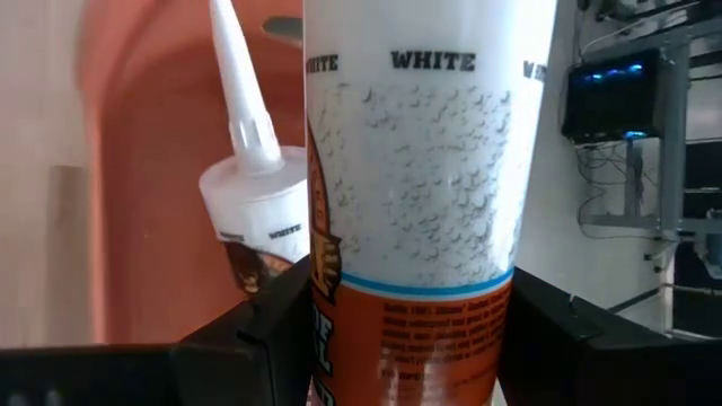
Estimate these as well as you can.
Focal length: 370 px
Point [187, 131] sits deeper in the scene than point [298, 254], by 6.9 centimeters.
Relative to the camera, point [269, 268] sits at a depth of 14.5 centimeters.
Point [72, 43] is at a depth of 18.8 centimeters.
From the lens, point [616, 85] is about 203.7 centimeters away.
From point [298, 254] to point [616, 85] it is 246.6 centimeters.
